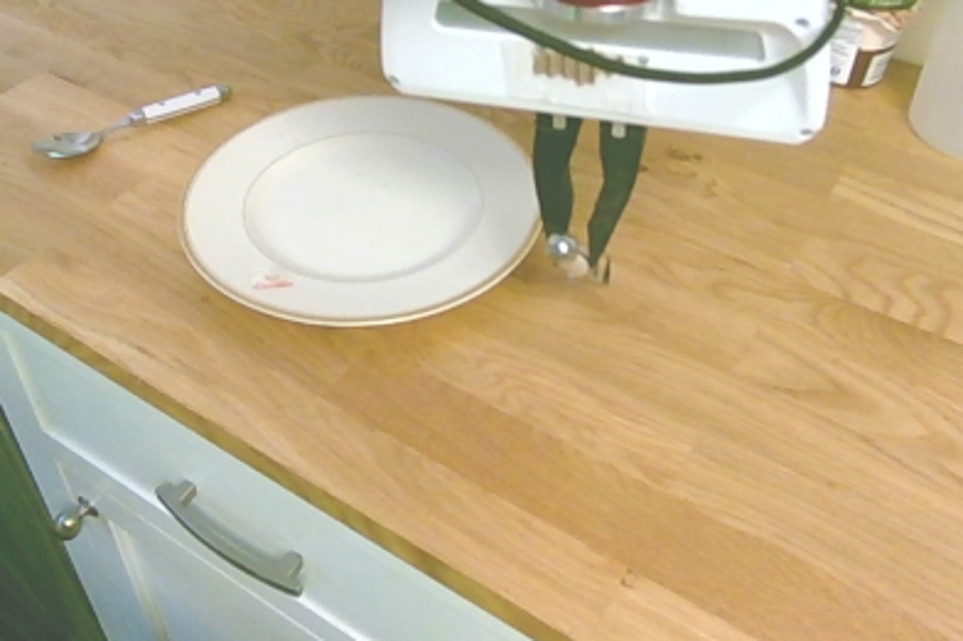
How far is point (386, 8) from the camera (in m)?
0.433
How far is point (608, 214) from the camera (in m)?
0.471
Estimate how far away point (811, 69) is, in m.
0.380
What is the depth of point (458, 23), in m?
0.428
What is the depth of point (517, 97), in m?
0.438
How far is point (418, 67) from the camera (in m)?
0.446
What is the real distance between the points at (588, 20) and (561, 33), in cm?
1.4
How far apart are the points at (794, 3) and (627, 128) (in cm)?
9.9
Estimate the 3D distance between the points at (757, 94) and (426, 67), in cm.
14.6
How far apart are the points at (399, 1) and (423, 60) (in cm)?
3.0
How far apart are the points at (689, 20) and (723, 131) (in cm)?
5.3
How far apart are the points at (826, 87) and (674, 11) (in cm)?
6.8
